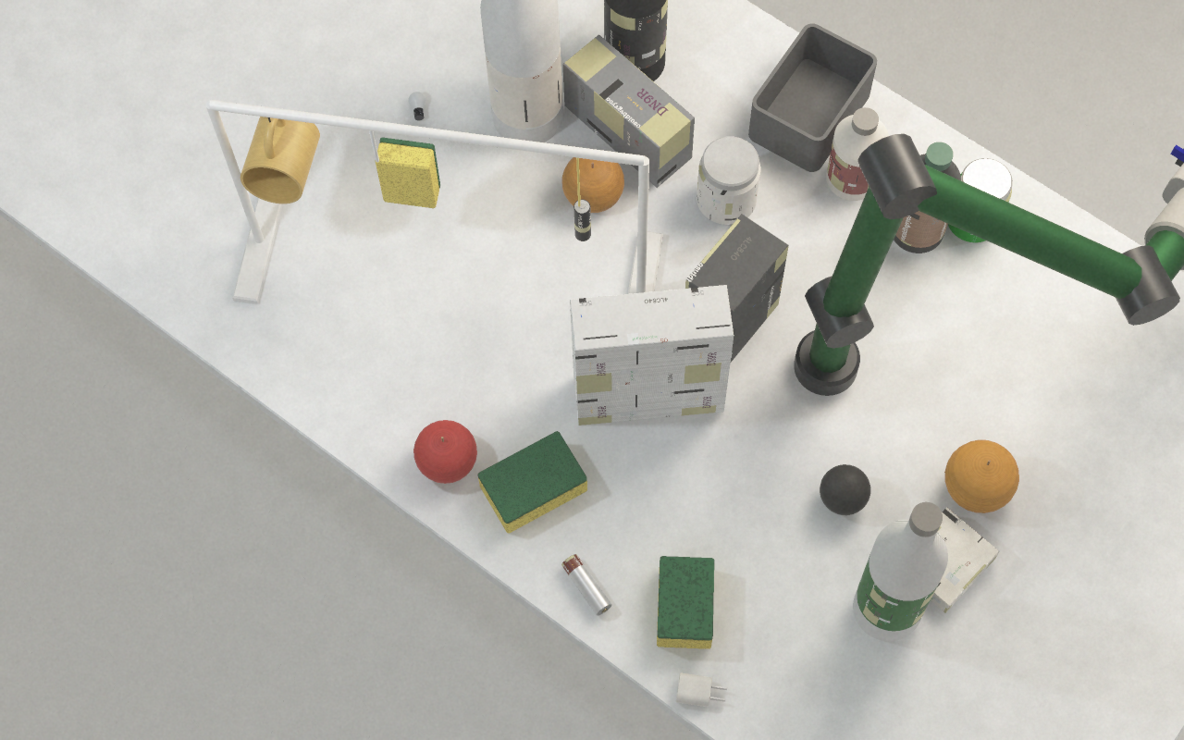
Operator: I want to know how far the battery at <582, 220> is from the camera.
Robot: 2.14 m
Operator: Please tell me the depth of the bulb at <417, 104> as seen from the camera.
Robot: 2.39 m
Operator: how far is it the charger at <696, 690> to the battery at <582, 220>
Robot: 0.52 m
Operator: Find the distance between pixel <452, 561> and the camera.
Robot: 3.09 m
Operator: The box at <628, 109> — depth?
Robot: 2.30 m
